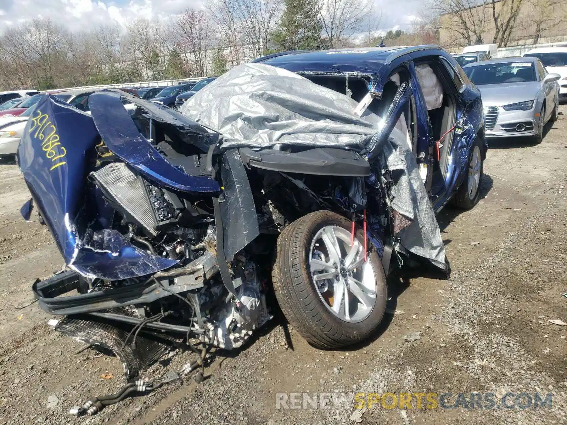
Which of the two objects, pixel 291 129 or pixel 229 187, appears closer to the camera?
pixel 229 187

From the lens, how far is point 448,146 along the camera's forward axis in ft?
14.6

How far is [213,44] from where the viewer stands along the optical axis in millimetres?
27500

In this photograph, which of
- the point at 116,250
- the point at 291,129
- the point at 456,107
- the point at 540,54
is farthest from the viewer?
the point at 540,54

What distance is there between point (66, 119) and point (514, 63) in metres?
9.88

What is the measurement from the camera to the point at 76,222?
2.41 meters

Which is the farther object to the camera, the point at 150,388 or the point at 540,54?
the point at 540,54

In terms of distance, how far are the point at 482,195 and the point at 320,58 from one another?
3.29 meters

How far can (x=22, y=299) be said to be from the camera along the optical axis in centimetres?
373

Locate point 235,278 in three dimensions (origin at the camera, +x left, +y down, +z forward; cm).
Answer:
(29, 39, 257)

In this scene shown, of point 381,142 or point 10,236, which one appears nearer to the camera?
point 381,142

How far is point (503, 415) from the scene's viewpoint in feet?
7.33

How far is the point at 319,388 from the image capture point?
251 centimetres

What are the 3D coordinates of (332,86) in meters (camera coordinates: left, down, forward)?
(-0.43, -1.10, 3.75)

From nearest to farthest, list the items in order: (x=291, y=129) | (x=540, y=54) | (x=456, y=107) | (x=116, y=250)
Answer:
(x=116, y=250) → (x=291, y=129) → (x=456, y=107) → (x=540, y=54)

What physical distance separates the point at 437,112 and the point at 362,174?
2285mm

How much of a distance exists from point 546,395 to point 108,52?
41.0 meters

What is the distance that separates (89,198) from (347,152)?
5.50 feet

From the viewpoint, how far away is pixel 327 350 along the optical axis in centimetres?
282

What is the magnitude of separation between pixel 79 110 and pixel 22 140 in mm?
485

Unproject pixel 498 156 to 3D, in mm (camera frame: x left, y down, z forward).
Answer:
(-3983, -1036, 7941)

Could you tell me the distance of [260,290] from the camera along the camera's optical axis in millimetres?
2787

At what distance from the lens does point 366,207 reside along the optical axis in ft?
10.9
